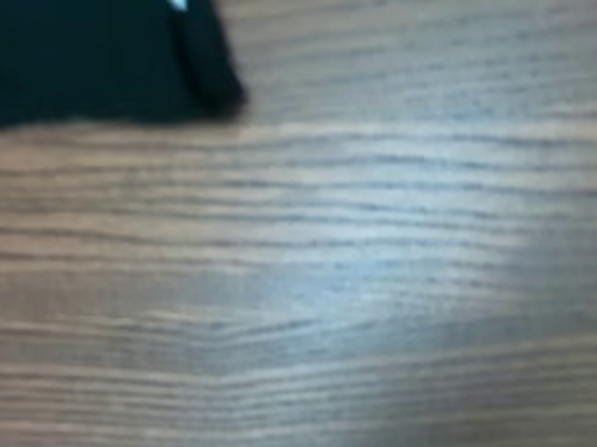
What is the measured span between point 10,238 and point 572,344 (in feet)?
0.700

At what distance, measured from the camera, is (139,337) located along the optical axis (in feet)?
0.931

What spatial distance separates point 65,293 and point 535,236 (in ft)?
0.578

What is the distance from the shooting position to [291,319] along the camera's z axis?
0.274 metres

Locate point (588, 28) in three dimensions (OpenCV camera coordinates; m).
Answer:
(0.105, -0.070, 0.263)

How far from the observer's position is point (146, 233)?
0.286 metres

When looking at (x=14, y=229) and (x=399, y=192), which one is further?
(x=14, y=229)

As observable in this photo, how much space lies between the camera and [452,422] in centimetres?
26.1

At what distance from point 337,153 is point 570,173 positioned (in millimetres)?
84

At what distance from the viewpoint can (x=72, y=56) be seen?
0.295 metres

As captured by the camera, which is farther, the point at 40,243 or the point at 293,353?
the point at 40,243

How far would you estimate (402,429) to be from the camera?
0.867ft

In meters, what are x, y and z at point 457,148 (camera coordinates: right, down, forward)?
(0.058, -0.027, 0.268)

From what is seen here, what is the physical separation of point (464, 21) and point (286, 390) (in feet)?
0.490

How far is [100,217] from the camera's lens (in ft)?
0.952

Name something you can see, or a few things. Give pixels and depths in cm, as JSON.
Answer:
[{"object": "table", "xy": [489, 328], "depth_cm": 26.1}]

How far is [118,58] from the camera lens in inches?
11.46
